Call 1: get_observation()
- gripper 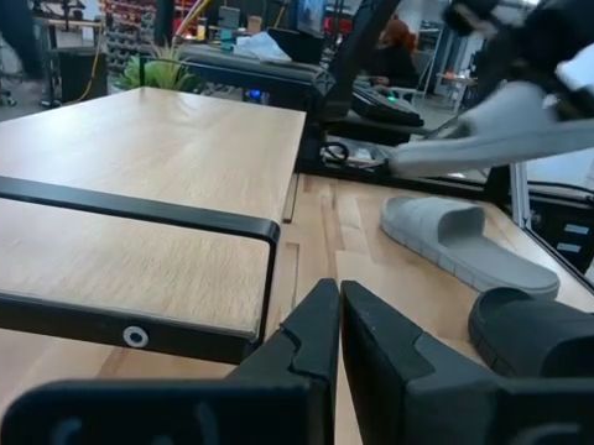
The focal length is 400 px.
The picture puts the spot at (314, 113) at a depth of 0.695 m.
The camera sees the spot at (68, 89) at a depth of 3.596 m.
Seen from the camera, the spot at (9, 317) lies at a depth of 0.127 m.
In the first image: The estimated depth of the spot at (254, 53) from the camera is 1.098 m.
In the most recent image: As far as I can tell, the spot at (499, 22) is 0.345 m from the camera.
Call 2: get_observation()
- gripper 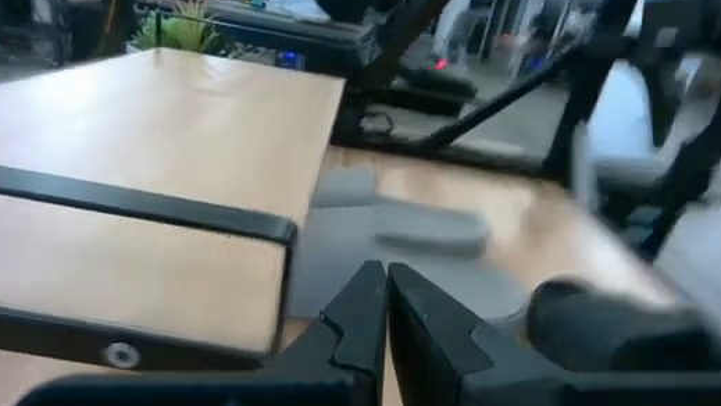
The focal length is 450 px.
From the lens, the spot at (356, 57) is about 0.671 m away.
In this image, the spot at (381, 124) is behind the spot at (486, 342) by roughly 0.644 m.
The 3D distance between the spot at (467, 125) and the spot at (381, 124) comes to 0.132 m.
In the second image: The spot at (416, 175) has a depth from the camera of 0.560 m.
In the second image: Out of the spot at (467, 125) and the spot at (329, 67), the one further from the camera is the spot at (329, 67).
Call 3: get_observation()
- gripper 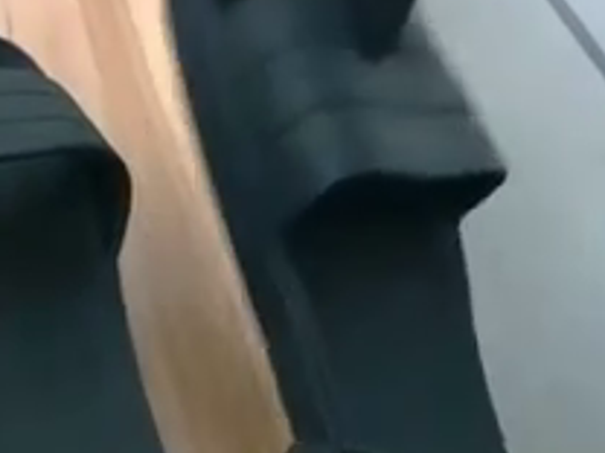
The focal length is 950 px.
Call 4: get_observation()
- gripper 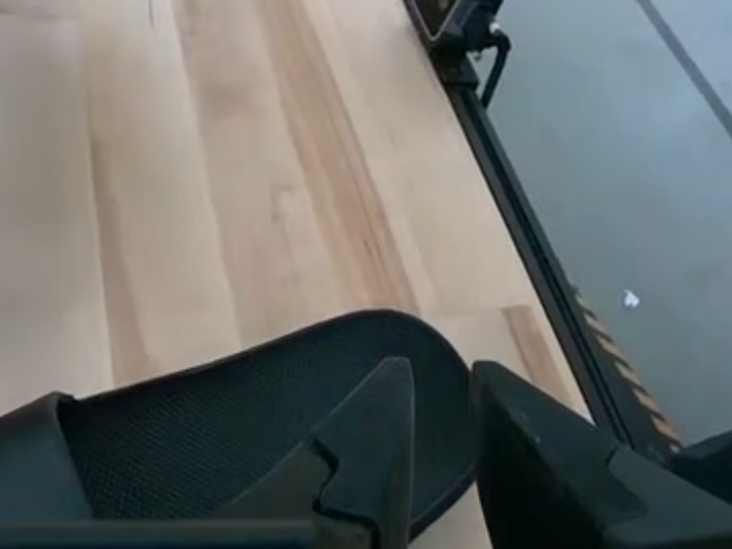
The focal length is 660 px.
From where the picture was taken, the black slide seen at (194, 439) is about 0.203 m away.
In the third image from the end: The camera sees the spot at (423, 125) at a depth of 0.750 m.
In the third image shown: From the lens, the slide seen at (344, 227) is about 0.274 m away.
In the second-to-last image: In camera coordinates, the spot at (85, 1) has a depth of 0.477 m.
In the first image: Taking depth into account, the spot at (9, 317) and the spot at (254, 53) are 1.089 m apart.
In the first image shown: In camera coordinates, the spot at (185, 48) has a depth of 1.051 m.
